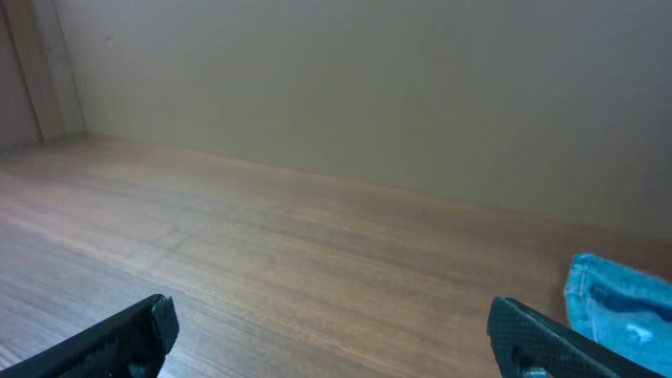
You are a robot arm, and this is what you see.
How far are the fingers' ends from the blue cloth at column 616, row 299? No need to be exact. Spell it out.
forty-one centimetres
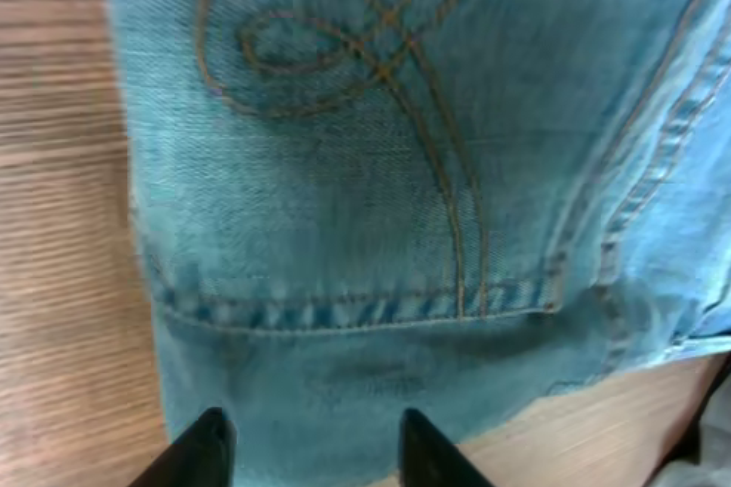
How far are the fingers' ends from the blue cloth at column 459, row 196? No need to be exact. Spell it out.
ten centimetres
